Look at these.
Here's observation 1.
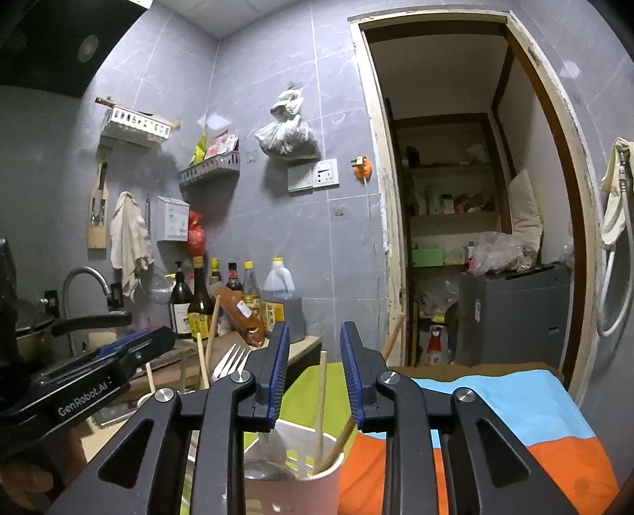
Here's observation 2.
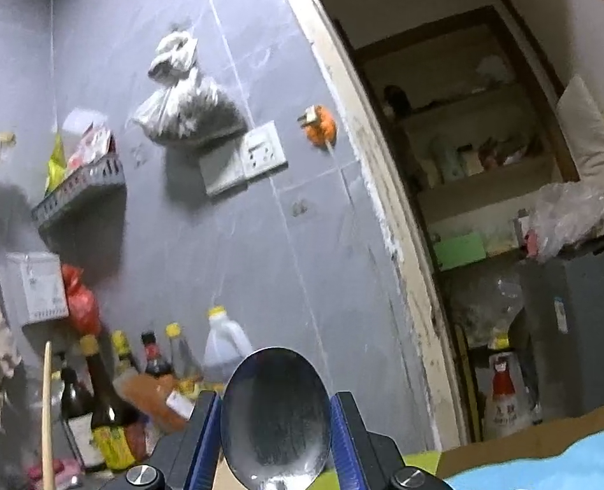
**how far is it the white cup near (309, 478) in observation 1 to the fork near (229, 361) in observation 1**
0.147 metres

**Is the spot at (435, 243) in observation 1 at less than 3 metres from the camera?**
yep

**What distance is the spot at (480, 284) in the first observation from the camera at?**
0.939 metres

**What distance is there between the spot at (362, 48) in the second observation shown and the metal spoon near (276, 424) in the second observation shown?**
2.119 metres

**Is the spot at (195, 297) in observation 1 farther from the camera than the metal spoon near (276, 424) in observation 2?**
yep

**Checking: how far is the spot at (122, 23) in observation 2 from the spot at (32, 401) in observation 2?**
0.975 metres

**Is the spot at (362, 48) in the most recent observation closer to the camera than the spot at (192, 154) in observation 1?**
nope

